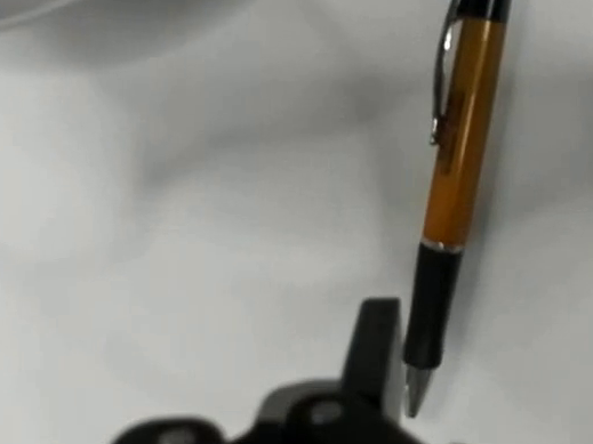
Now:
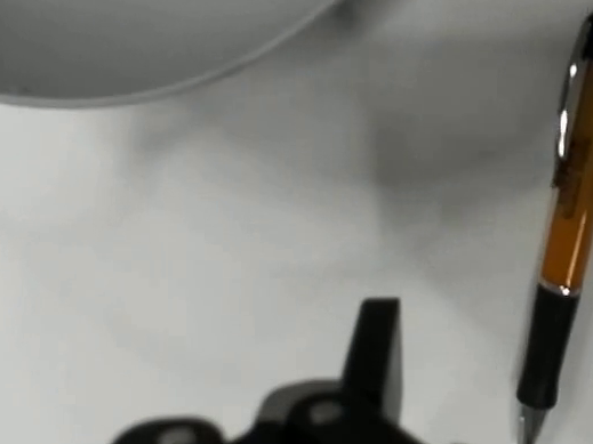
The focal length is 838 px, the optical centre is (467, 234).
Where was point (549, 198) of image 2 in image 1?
[432, 158]
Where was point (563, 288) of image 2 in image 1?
[441, 243]
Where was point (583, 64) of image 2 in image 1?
[457, 24]
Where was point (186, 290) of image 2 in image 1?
[74, 252]
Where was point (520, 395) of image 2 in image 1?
[405, 357]
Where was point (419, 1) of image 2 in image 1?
out of view
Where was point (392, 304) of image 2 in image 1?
on the gripper
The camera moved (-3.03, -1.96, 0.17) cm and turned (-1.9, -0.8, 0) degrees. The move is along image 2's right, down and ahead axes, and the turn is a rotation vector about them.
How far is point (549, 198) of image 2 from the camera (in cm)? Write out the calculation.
Same point in image 1: (432, 158)
Lens distortion: small
Without the rotation = (432, 158) rotated by (1.9, 0.8, 0) degrees = (444, 130)
Shift in x = 444 − 549 = -105 px
Pixels from centre = 444 − 467 = -23 px
Depth = (focal length × move right − pixels from centre × move ahead) / shift = (838 × (-3.03) − (-23) × 0.17) / (-105) = (-2539.14 − (-3.91)) / (-105) = -2535.23 / (-105) = 24.1 cm
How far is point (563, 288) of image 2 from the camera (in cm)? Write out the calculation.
Same point in image 1: (441, 243)
Lens distortion: small
Without the rotation = (441, 243) rotated by (1.9, 0.8, 0) degrees = (453, 215)
Shift in x = 453 − 563 = -110 px
Pixels from centre = 453 − 467 = -14 px
Depth = (focal length × move right − pixels from centre × move ahead) / shift = (838 × (-3.03) − (-14) × 0.17) / (-110) = (-2539.14 − (-2.38)) / (-110) = -2536.76 / (-110) = 23.1 cm
